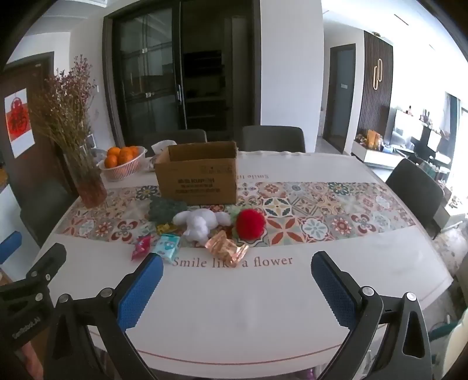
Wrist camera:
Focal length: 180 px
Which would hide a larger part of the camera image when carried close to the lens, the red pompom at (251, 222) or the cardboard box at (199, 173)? the cardboard box
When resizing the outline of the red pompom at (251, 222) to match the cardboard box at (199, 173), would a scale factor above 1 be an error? no
